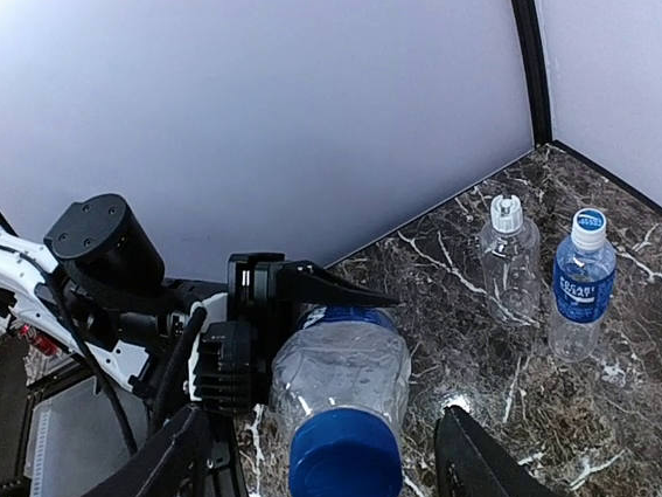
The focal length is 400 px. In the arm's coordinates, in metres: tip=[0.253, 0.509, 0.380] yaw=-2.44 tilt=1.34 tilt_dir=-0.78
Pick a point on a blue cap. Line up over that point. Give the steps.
Blue cap: pixel (345, 448)
Spot straight below the gripper: (324, 429)
Gap right in the image ≈ 0.005 m
Gap up in the image ≈ -0.006 m
Image right, in the arm's axes = (cos(yaw), sin(yaw)) = (cos(-2.44), sin(-2.44)) = (-0.764, -0.645)
Image up, in the arm's axes = (-sin(yaw), cos(yaw)) = (0.645, -0.764)
Move = gap right · image right + gap up · image up = 0.005 · (-0.764, -0.645) + (-0.006) · (0.645, -0.764) = (-0.008, 0.001) m
Target = tip + move = (0.253, 0.509) + (-0.008, 0.001) = (0.245, 0.510) m
Distance to move = √((-0.008)² + 0.001²) = 0.008 m
Lined up before moving (within 0.02 m)? 0.008 < 0.02, so yes
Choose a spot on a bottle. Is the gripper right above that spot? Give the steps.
Bottle: pixel (585, 255)
Spot straight below the gripper: (324, 429)
Gap right in the image ≈ 0.171 m
Gap up in the image ≈ 0.170 m
Image right, in the arm's axes = (cos(yaw), sin(yaw)) = (cos(-2.44), sin(-2.44)) = (-0.764, -0.645)
Image up, in the arm's axes = (-sin(yaw), cos(yaw)) = (0.645, -0.764)
Move = gap right · image right + gap up · image up = 0.171 · (-0.764, -0.645) + 0.170 · (0.645, -0.764) = (-0.021, -0.240) m
Target = tip + move = (0.253, 0.509) + (-0.021, -0.240) = (0.232, 0.269) m
Distance to move = √((-0.021)² + (-0.240)²) = 0.241 m
Lined up (within 0.02 m)? 0.241 ≥ 0.02, so no
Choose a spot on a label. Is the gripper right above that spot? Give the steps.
Label: pixel (583, 302)
Spot straight below the gripper: (324, 429)
Gap right in the image ≈ 0.167 m
Gap up in the image ≈ 0.154 m
Image right, in the arm's axes = (cos(yaw), sin(yaw)) = (cos(-2.44), sin(-2.44)) = (-0.764, -0.645)
Image up, in the arm's axes = (-sin(yaw), cos(yaw)) = (0.645, -0.764)
Move = gap right · image right + gap up · image up = 0.167 · (-0.764, -0.645) + 0.154 · (0.645, -0.764) = (-0.028, -0.225) m
Target = tip + move = (0.253, 0.509) + (-0.028, -0.225) = (0.225, 0.284) m
Distance to move = √((-0.028)² + (-0.225)²) = 0.227 m
Lined up (within 0.02 m)? 0.227 ≥ 0.02, so no
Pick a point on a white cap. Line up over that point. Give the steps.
White cap: pixel (504, 206)
Spot straight below the gripper: (324, 429)
Gap right in the image ≈ 0.123 m
Gap up in the image ≈ 0.255 m
Image right, in the arm's axes = (cos(yaw), sin(yaw)) = (cos(-2.44), sin(-2.44)) = (-0.764, -0.645)
Image up, in the arm's axes = (-sin(yaw), cos(yaw)) = (0.645, -0.764)
Move = gap right · image right + gap up · image up = 0.123 · (-0.764, -0.645) + 0.255 · (0.645, -0.764) = (0.071, -0.274) m
Target = tip + move = (0.253, 0.509) + (0.071, -0.274) = (0.324, 0.235) m
Distance to move = √(0.071² + (-0.274)²) = 0.283 m
Lined up before moving (within 0.02 m)? 0.283 ≥ 0.02, so no
